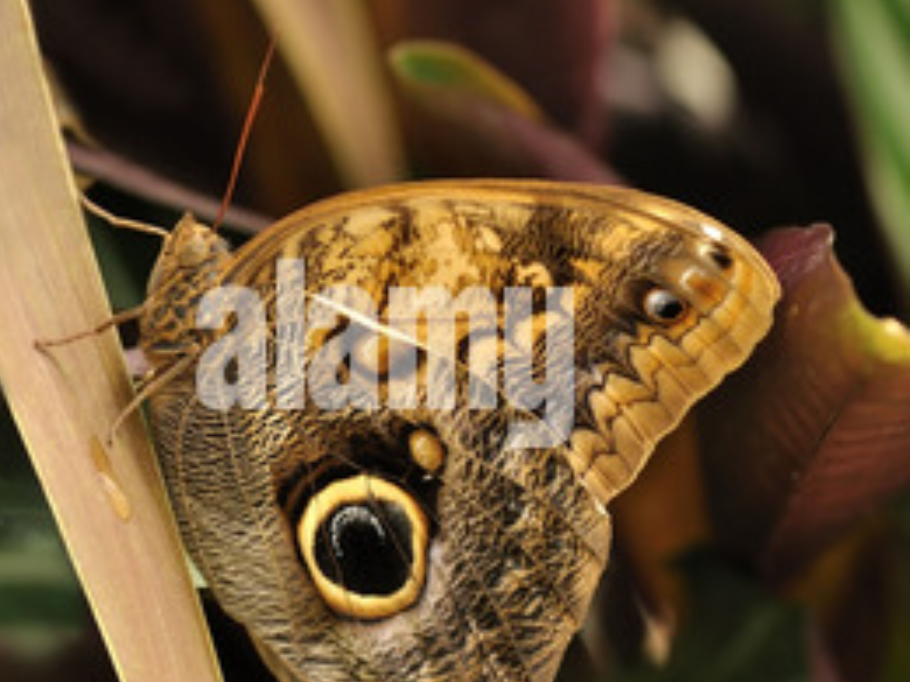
Teleop here, how wide is the butterfly @ (428, 424) so I can set the jaws (cm)? No need to be exact. 7
The butterfly @ (428, 424) is how far from the camera (cm)? No need to be exact. 31
